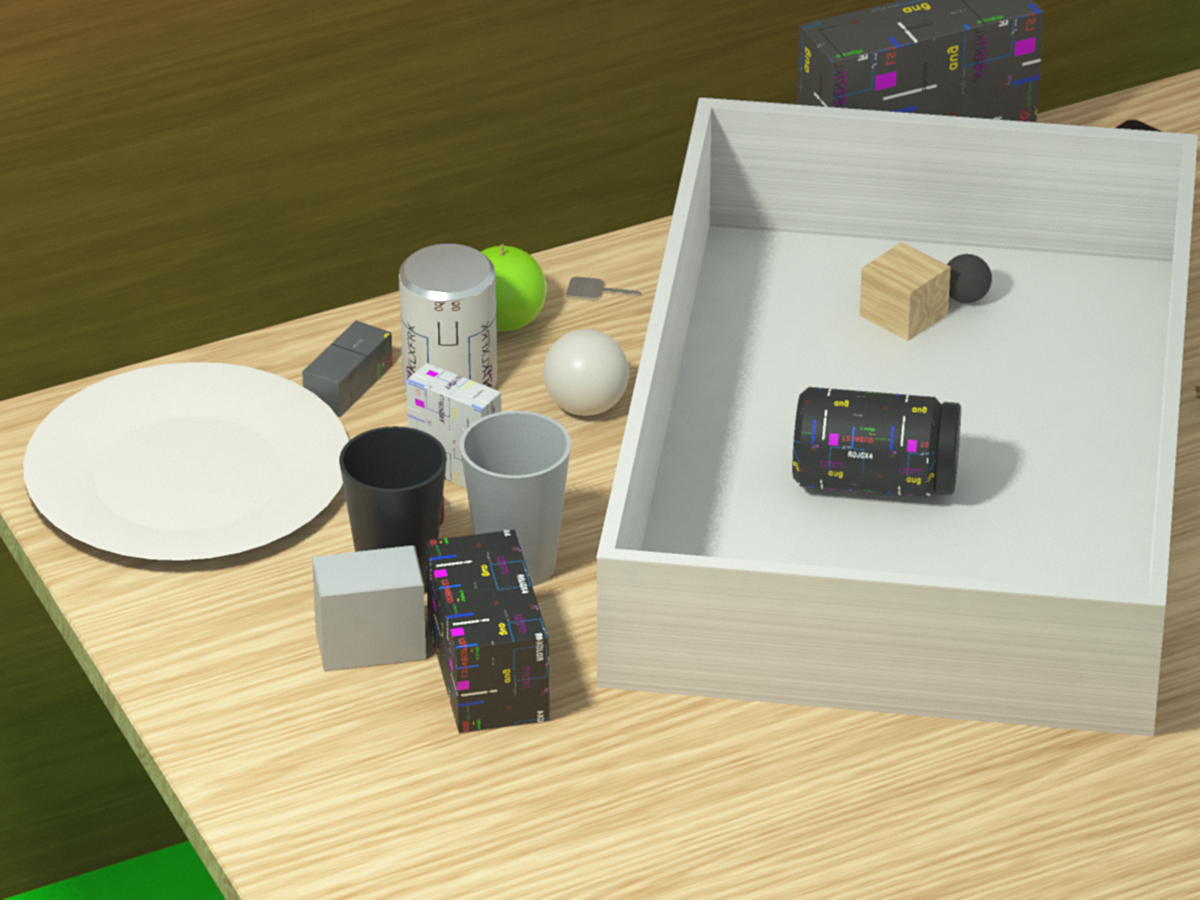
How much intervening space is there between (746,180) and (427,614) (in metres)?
0.564

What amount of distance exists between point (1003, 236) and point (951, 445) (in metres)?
0.355

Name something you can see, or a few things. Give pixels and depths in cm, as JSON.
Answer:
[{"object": "ball", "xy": [969, 278], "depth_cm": 375.3}, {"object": "cup", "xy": [518, 482], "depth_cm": 342.1}]

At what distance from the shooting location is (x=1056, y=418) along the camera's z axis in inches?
144.00

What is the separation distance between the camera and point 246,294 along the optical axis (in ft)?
13.537

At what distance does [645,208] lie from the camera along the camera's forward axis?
427.6 cm

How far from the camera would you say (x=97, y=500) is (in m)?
3.573

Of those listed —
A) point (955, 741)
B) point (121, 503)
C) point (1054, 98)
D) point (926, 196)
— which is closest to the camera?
point (955, 741)

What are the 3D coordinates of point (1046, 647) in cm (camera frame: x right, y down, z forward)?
(31.5, 13.9, 332.6)

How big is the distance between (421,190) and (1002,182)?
1.945ft

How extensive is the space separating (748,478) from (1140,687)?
40.2 cm

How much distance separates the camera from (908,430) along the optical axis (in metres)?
3.531

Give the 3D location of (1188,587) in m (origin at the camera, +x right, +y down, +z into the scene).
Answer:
(0.436, 0.102, 3.496)

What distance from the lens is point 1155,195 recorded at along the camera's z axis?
12.433ft

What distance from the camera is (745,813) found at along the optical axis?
10.817 feet

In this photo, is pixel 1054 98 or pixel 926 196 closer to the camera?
pixel 926 196

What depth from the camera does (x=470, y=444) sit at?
11.380ft

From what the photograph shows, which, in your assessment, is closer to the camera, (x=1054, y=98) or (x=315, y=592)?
(x=315, y=592)
